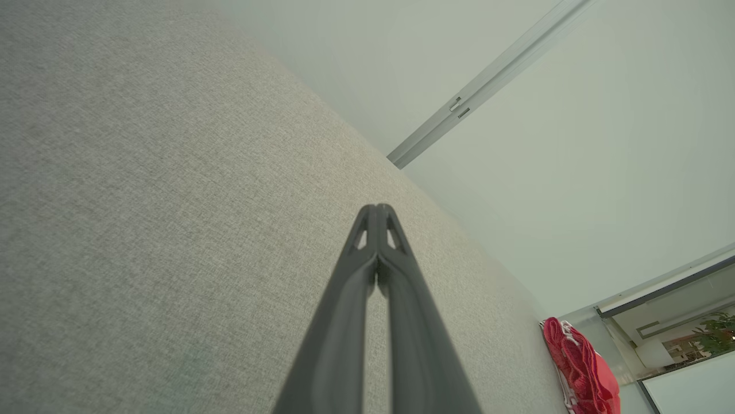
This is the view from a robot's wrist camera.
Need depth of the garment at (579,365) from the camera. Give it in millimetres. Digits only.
436

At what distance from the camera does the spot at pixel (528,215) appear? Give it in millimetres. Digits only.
898

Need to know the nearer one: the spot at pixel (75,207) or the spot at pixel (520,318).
spot at pixel (75,207)

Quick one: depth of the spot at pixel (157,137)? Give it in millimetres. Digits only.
195

